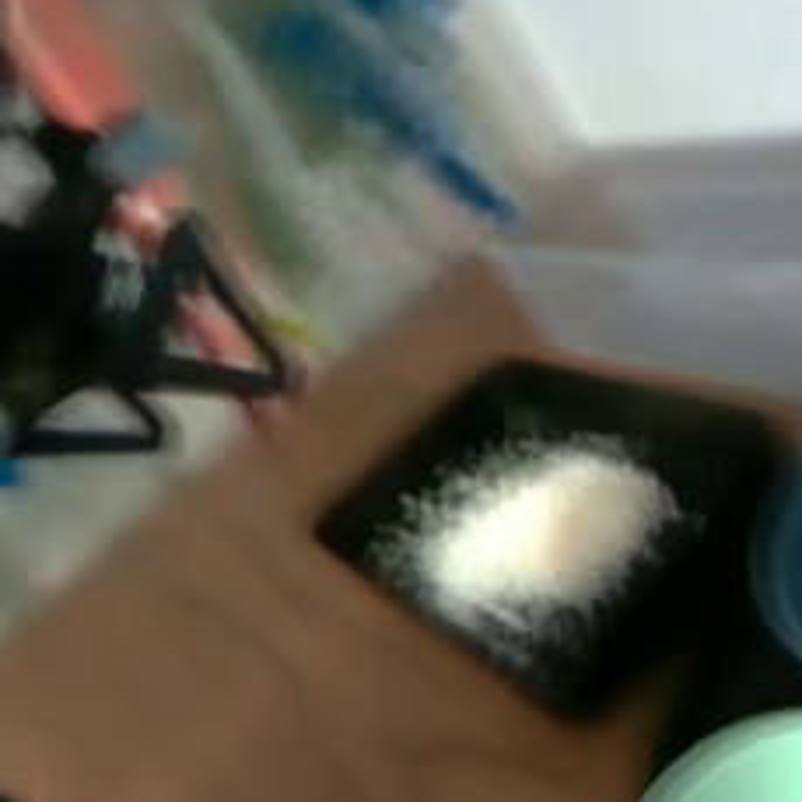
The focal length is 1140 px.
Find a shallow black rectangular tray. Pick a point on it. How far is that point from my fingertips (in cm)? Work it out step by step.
Where the fingertips would meet: pixel (239, 661), depth ≈ 9.5 cm
Shallow black rectangular tray: pixel (709, 443), depth ≈ 61.7 cm
Ahead = object depth - fingertip depth = 61.7 - 9.5 = 52.2 cm
Right of the fingertips ≈ 25.5 cm
Down from the fingertips ≈ 7.4 cm
Straight-line distance = sqrt(ahead^2 + right^2 + down^2) = sqrt(52.2^2 + 25.5^2 + 7.4^2) = 58.6 cm
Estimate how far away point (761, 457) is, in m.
0.584
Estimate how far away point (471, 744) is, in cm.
54.5
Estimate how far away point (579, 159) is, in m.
1.150
